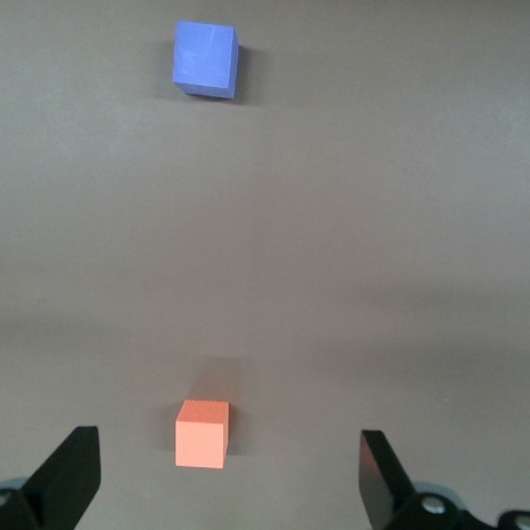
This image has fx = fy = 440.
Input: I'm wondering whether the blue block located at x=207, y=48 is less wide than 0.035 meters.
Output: no
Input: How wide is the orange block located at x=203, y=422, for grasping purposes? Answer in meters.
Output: My estimate is 0.065 meters.
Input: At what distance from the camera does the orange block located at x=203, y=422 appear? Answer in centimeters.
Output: 55.0 centimeters from the camera.
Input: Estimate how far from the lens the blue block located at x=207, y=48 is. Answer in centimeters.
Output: Somewhere near 45.5 centimeters.
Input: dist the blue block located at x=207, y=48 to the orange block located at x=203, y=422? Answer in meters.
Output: About 0.429 meters apart.
